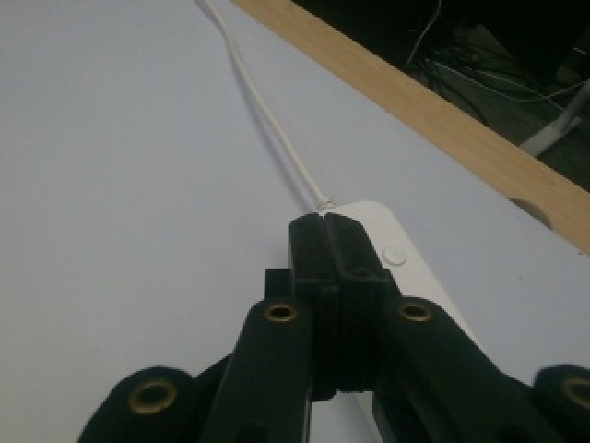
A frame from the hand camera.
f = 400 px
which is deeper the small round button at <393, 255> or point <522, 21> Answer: point <522, 21>
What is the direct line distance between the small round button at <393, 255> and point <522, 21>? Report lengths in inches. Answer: 61.2 in
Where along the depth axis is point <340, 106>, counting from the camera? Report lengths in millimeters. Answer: 373 mm
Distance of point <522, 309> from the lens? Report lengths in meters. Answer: 0.272 m
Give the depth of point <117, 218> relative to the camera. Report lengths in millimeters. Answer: 274 mm
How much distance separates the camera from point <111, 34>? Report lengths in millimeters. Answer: 408 mm
